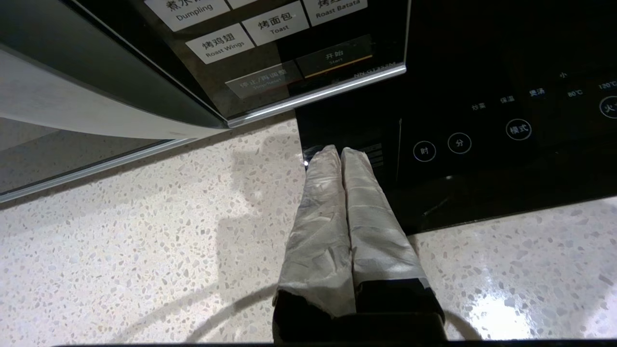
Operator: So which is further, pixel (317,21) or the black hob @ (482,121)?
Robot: The black hob @ (482,121).
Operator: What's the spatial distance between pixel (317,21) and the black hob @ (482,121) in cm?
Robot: Roughly 11.3 centimetres.
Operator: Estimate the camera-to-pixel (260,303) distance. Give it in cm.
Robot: Roughly 19.0 centimetres.
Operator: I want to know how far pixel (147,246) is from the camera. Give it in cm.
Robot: Roughly 21.8 centimetres.
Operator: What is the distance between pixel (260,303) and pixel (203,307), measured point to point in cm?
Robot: Roughly 3.9 centimetres.
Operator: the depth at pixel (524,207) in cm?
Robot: Roughly 16.3 centimetres.
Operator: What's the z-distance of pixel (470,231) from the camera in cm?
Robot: Roughly 16.8 centimetres.
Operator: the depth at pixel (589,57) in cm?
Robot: Roughly 17.3 centimetres.
